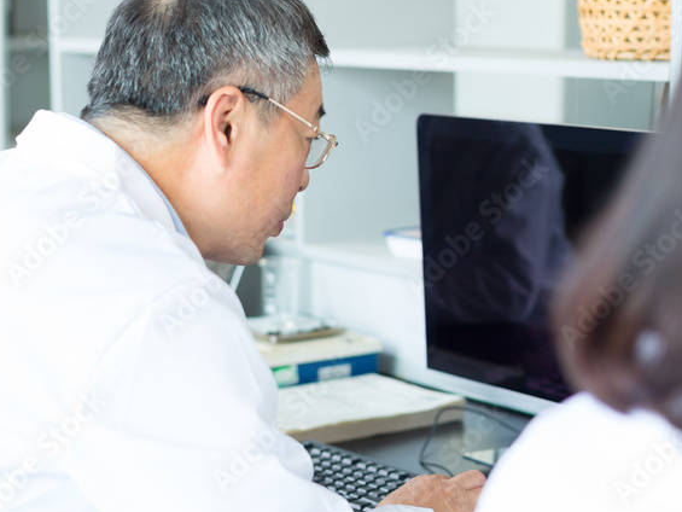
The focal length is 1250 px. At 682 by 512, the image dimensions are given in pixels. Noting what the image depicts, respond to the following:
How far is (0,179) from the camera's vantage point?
1188 mm

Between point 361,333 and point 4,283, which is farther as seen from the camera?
point 361,333

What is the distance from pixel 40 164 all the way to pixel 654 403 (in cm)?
75

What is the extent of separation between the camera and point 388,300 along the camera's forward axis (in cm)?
220

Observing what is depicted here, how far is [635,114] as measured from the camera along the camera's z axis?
9.83 ft

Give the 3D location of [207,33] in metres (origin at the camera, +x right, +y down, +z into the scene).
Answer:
(-0.13, -0.22, 1.25)

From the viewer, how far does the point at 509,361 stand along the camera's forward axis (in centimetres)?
166

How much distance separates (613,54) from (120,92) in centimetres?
66

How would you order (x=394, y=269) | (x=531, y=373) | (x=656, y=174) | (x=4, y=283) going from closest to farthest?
(x=656, y=174)
(x=4, y=283)
(x=531, y=373)
(x=394, y=269)

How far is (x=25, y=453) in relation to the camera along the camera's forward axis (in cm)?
109

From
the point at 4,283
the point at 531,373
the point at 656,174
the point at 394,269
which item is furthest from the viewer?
the point at 394,269

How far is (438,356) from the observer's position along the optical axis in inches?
70.4

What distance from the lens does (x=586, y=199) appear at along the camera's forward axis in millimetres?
1496

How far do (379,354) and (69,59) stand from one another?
90cm

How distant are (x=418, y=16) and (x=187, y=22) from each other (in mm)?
911

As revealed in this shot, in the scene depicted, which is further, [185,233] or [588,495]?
[185,233]

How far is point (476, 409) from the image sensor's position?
6.43 feet

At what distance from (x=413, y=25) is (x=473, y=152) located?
513 mm

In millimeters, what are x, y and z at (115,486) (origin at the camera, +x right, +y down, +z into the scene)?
(-189, 193, 1045)

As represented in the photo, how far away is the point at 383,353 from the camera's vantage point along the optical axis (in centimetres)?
222

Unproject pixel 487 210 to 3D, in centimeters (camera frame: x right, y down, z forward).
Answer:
(19, -6, 165)

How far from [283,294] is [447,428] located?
1.63 ft

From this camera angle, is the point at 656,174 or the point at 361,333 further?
the point at 361,333
